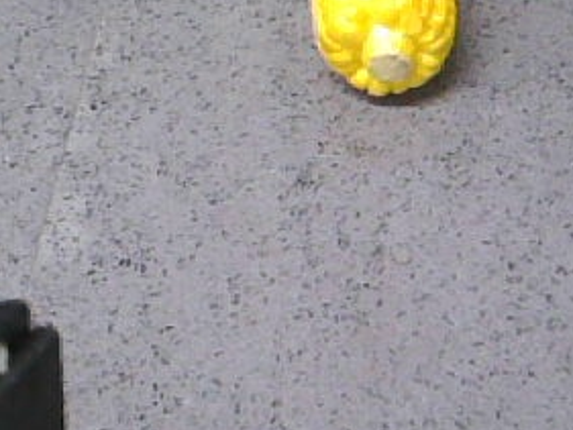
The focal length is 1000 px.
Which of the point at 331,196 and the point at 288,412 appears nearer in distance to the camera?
the point at 288,412

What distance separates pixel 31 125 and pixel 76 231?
50 mm

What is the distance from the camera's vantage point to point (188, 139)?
0.351 metres

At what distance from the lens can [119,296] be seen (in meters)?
0.320

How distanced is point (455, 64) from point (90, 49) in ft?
0.449

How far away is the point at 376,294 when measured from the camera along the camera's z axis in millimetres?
315

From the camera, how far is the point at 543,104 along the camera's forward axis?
13.84 inches

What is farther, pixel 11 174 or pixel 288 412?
pixel 11 174

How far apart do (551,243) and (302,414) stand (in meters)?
0.096

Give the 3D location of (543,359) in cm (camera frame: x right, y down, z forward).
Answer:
(7.5, 4.2, 30.1)

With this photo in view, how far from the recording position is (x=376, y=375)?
0.301 m

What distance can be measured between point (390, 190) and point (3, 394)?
0.243m

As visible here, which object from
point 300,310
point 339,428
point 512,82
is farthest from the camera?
point 512,82

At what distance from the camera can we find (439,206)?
0.331 meters

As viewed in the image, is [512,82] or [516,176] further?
[512,82]

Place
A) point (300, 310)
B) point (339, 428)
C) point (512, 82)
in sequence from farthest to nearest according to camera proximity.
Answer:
point (512, 82) → point (300, 310) → point (339, 428)

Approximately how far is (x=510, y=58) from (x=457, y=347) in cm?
11.8

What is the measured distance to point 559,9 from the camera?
0.376 metres

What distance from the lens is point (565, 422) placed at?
0.291 meters

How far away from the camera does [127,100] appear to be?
1.188 feet

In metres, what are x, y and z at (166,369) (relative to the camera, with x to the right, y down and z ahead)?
(-0.035, 0.045, 0.306)

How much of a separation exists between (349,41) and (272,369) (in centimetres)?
10.8

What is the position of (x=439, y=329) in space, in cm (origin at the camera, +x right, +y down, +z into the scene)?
(4.6, 3.4, 30.8)
